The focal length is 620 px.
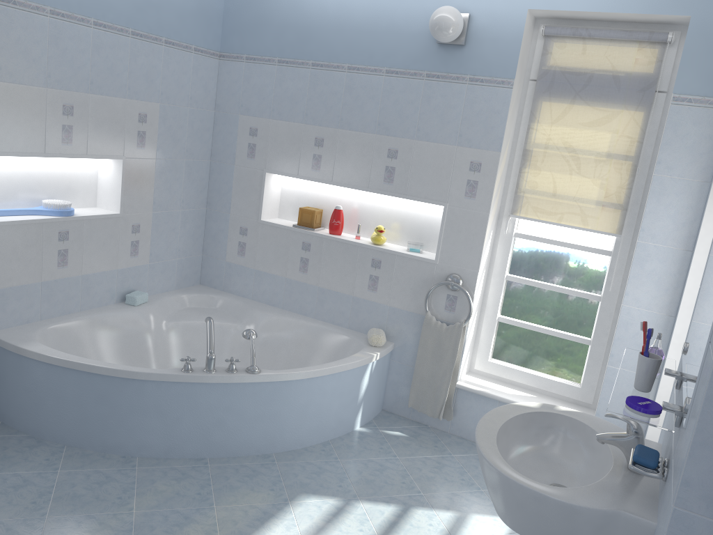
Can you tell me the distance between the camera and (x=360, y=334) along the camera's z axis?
152 inches

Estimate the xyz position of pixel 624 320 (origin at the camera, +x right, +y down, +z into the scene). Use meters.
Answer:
(1.37, 0.27, 3.16)

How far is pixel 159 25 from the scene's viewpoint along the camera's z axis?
3.60 meters

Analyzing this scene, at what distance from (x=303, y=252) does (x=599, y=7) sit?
2.16m

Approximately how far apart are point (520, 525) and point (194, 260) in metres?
3.16

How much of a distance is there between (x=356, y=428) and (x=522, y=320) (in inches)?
45.3

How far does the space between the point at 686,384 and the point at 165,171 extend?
322 cm

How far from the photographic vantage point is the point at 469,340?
12.0 feet

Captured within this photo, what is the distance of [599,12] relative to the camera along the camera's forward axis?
304 cm

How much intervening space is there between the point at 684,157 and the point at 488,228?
101 centimetres

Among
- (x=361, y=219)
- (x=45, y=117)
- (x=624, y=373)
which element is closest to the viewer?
(x=624, y=373)

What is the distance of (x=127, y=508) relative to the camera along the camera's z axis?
261cm

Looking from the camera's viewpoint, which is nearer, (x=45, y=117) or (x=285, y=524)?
(x=285, y=524)

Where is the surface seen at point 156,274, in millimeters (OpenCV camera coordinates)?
(-1306, 48, 4027)

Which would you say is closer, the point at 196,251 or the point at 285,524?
the point at 285,524

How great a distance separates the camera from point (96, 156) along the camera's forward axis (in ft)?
11.2

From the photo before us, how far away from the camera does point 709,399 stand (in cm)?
125

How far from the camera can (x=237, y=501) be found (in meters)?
2.75

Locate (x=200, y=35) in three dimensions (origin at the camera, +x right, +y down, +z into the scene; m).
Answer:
(-0.99, -1.47, 3.90)

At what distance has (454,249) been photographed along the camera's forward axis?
139 inches

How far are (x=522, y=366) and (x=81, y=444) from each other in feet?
7.92

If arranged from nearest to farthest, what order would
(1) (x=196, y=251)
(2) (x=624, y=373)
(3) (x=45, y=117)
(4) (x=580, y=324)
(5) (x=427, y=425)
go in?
(2) (x=624, y=373) < (3) (x=45, y=117) < (4) (x=580, y=324) < (5) (x=427, y=425) < (1) (x=196, y=251)

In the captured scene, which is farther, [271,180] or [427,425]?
[271,180]
